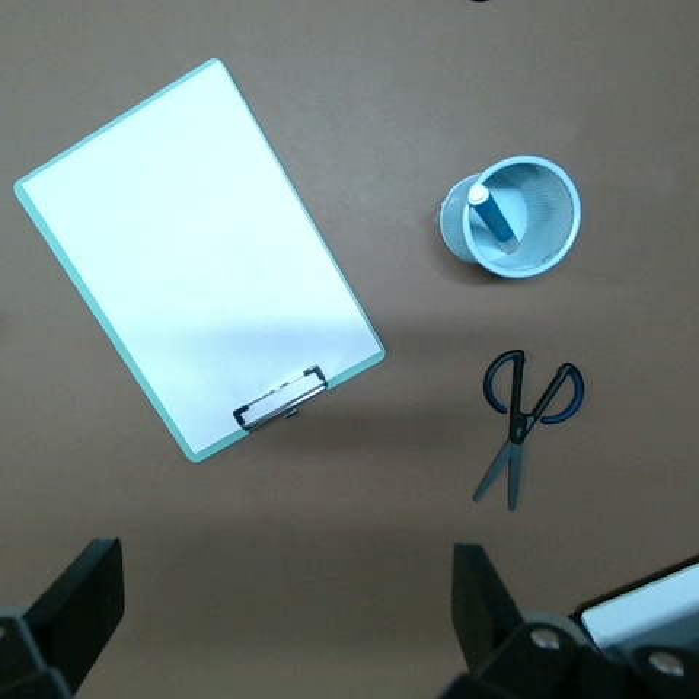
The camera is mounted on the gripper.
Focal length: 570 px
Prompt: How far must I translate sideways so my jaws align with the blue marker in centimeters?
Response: 12.4 cm to the right.

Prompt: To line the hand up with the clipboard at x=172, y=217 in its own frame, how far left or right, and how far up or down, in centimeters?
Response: 12.9 cm to the left and 14.1 cm up.

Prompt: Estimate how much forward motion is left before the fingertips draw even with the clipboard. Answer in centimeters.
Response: 37.1 cm.

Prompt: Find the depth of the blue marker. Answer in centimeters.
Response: 40.7 cm.

